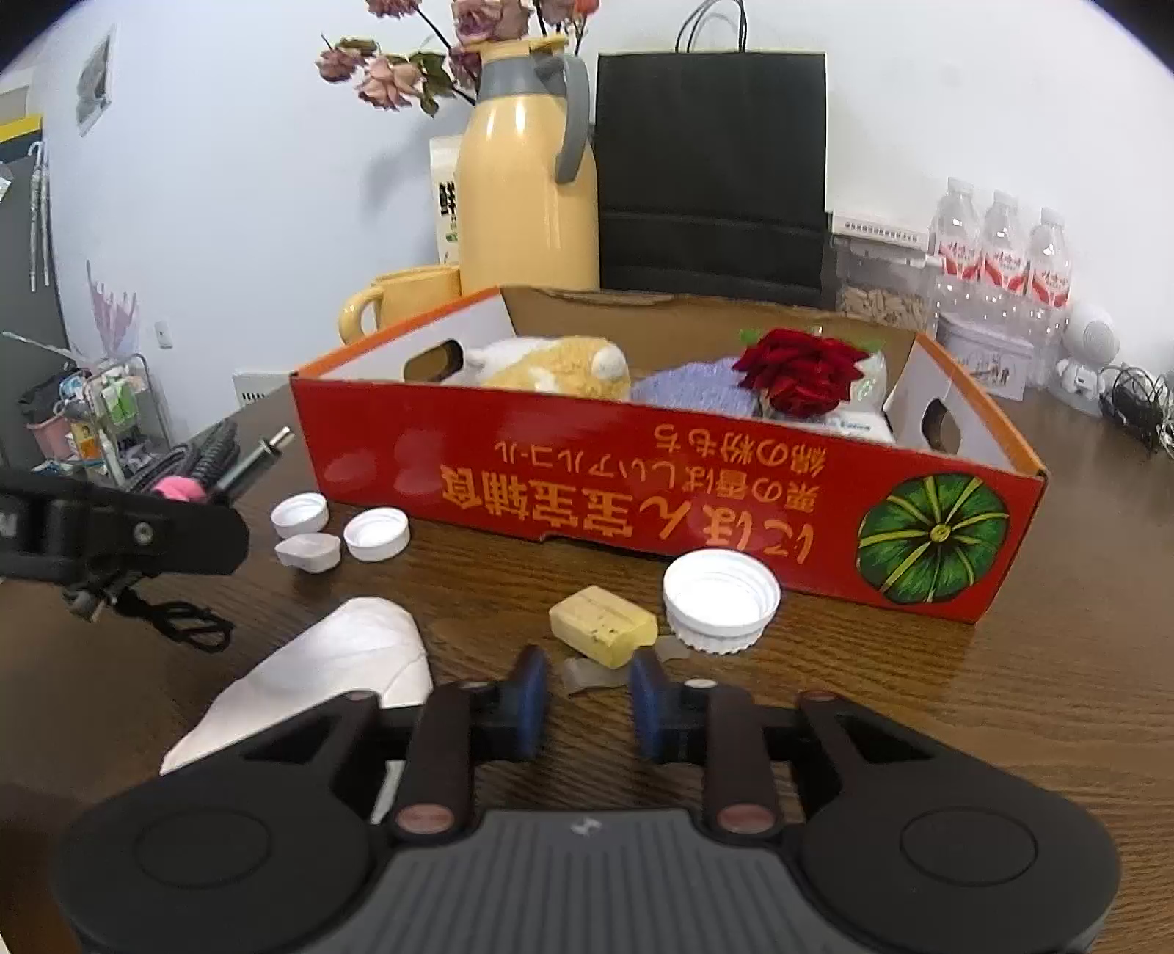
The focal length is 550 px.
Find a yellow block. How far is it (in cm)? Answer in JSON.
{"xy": [602, 624], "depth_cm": 17.0}
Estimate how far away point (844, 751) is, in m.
0.068
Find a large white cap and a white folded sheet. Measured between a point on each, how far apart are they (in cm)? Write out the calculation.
Large white cap: at (723, 599), depth ~ 17.9 cm
White folded sheet: at (330, 660), depth ~ 16.1 cm
Difference in the image plane ~ 13.1 cm
Depth difference = 17.9 - 16.1 = 1.8 cm
Total distance = sqrt(difference in the image plane**2 + depth difference**2) = sqrt(13.1**2 + 1.8**2) = 13.2 cm
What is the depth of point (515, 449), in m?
0.205
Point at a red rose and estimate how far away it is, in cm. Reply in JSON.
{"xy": [799, 366], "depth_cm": 21.0}
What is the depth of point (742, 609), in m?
0.174
